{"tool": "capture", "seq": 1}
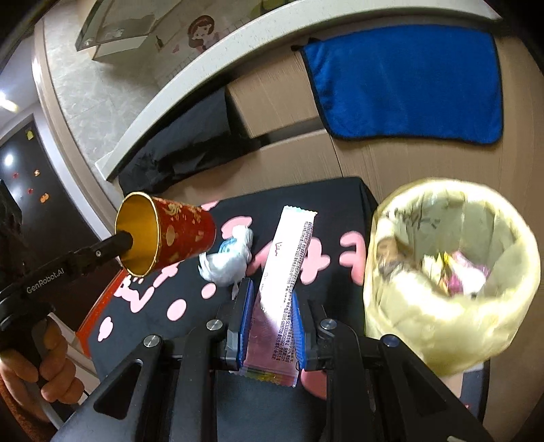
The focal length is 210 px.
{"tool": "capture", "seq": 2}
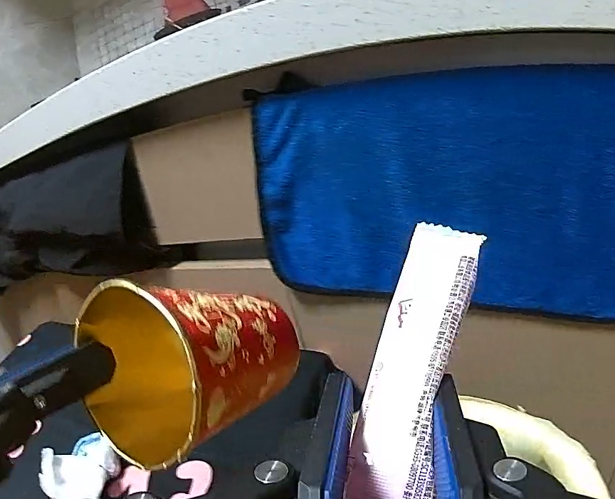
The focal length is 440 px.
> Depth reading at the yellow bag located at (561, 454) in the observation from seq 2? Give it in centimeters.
Around 25.1 centimeters.
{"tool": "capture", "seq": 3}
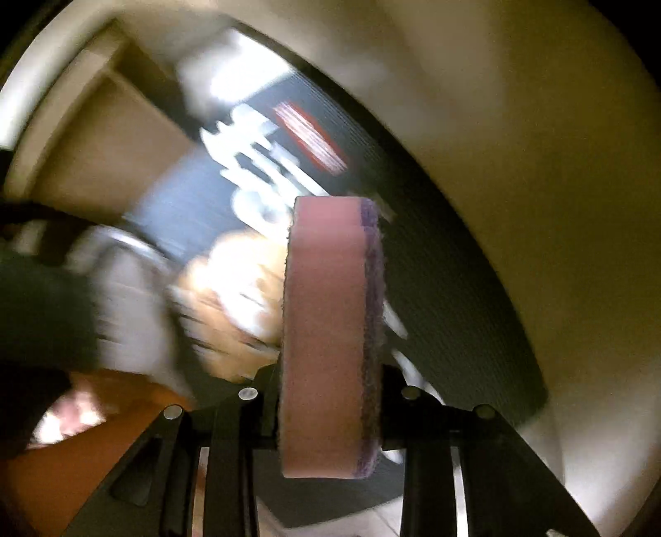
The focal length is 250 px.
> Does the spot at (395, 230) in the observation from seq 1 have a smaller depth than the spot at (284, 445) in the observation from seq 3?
No.
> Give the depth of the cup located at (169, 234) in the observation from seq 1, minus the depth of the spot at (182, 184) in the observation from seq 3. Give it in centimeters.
-9.4 centimeters.
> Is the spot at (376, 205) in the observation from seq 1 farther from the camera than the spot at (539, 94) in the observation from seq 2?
Yes.
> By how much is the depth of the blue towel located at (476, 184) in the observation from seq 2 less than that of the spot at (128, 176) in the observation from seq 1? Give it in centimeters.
31.2 centimeters.
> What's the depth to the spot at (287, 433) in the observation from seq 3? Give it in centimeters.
Around 6.6 centimeters.
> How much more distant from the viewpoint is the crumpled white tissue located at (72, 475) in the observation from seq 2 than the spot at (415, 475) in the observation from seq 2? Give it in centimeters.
Around 21.0 centimeters.
